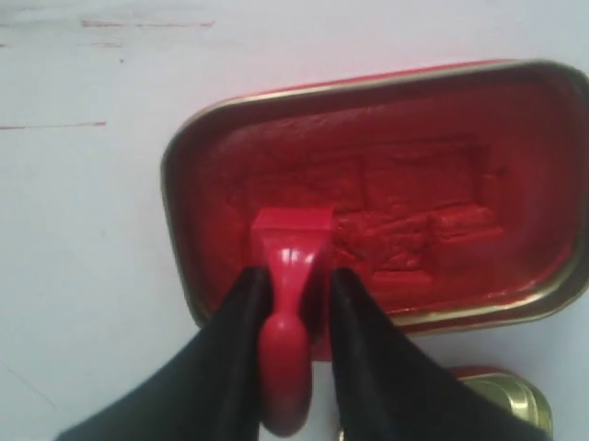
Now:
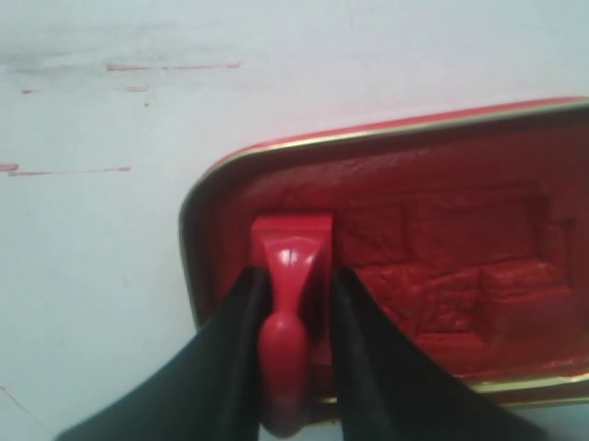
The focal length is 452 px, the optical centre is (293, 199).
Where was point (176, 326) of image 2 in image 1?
[157, 269]
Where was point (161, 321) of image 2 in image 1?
[144, 265]
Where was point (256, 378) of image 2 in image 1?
on the gripper
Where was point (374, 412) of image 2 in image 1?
on the gripper
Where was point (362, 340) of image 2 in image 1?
on the gripper
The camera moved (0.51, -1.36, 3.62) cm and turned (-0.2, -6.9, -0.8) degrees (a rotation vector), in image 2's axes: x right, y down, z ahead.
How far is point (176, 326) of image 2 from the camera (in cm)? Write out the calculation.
In image 1: (157, 269)
Lens distortion: small
Corrected for the turn = (157, 269) rotated by (0.2, 6.9, 0.8) degrees = (214, 264)
Parallax in y = 264 - 326 = -62 px
Pixels from centre = 264 - 199 = 65 px
Depth = (focal length * move down - pixels from centre * move ahead) / parallax = (452 * (-1.36) - 65 * 3.62) / (-62) = (-614.72 - 235.3) / (-62) = -850.02 / (-62) = 13.7 cm
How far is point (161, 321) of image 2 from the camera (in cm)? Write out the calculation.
In image 1: (144, 265)
Lens distortion: small
Corrected for the turn = (144, 265) rotated by (0.2, 6.9, 0.8) degrees = (202, 260)
Parallax in y = 260 - 321 = -61 px
Pixels from centre = 260 - 199 = 61 px
Depth = (focal length * move down - pixels from centre * move ahead) / parallax = (452 * (-1.36) - 61 * 3.62) / (-61) = (-614.72 - 220.82) / (-61) = -835.54 / (-61) = 13.7 cm
